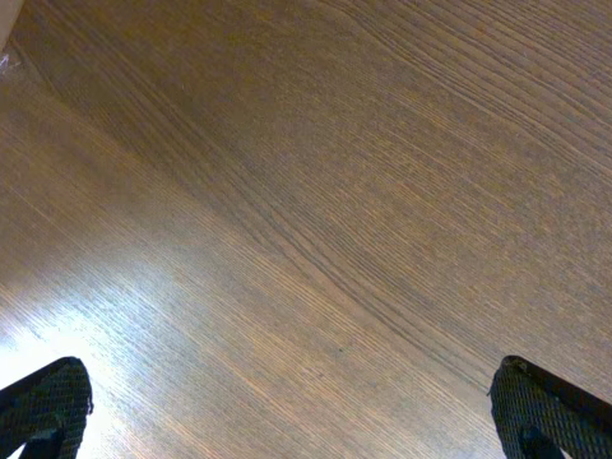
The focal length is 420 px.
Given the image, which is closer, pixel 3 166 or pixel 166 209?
pixel 166 209

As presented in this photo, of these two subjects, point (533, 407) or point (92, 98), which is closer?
point (533, 407)

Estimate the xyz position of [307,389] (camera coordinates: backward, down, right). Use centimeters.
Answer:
(-32.8, 12.7, 0.1)

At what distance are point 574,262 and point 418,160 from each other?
12.4 cm

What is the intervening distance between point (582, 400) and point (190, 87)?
330 millimetres

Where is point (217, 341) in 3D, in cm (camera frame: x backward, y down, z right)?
(-34.2, 9.3, -7.4)

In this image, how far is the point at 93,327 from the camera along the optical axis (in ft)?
1.209

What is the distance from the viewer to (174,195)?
0.342 m

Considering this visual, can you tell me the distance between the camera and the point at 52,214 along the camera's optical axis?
37.1 centimetres

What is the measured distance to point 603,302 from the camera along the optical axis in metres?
0.278

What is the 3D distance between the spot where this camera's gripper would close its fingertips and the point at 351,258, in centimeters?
22.1

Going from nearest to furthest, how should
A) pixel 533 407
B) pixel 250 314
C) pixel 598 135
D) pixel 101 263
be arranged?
1. pixel 533 407
2. pixel 598 135
3. pixel 250 314
4. pixel 101 263

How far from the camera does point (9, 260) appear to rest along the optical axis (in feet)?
1.264

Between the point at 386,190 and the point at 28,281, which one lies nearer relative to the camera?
the point at 386,190

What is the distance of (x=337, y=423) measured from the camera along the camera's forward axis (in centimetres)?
32.4

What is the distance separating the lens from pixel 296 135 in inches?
12.45

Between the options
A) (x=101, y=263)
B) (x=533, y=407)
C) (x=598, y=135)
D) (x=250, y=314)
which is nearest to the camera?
(x=533, y=407)

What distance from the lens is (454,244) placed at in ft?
0.972

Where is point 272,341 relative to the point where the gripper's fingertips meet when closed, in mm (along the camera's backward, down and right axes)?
(-236, 55, -24)

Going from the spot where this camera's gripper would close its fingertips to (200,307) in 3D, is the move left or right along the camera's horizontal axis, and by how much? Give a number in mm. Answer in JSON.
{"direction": "left", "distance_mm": 85}

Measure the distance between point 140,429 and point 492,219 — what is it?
0.343 m

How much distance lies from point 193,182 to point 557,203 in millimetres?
268

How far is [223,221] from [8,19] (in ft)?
0.912

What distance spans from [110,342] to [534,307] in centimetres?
34.6

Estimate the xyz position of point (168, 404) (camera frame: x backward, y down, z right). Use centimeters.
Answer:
(-35.7, 15.3, -12.0)

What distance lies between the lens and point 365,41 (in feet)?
0.987

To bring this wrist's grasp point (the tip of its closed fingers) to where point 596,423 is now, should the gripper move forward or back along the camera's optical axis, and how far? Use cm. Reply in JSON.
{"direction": "back", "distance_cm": 3.0}
